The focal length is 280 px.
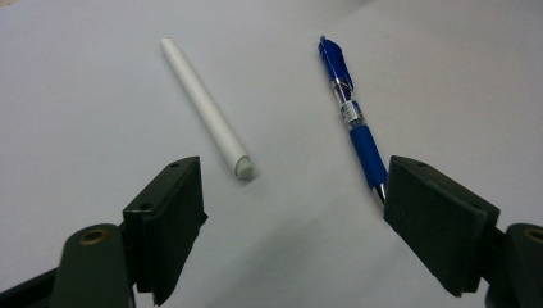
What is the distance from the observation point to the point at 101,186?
0.165m

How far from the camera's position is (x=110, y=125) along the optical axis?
0.632ft

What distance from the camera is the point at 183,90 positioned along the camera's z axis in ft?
0.681

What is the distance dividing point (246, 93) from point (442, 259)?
0.523ft

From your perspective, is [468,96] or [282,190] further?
[468,96]

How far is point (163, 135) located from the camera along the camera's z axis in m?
0.184

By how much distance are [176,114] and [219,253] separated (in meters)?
0.103

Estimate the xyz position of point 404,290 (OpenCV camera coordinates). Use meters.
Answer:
(0.060, 0.062, 0.126)

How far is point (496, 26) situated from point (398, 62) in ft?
0.323

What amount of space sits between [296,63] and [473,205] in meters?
0.175

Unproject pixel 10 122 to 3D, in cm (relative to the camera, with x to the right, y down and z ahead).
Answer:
(-18.9, -2.3, 20.0)

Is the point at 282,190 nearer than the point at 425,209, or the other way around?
the point at 425,209

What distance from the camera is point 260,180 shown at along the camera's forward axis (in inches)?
6.35

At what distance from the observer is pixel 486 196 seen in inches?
5.81

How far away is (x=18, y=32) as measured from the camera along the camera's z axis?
0.876 ft

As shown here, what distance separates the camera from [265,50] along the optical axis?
228 millimetres

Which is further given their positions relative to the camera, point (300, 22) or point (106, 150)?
point (300, 22)
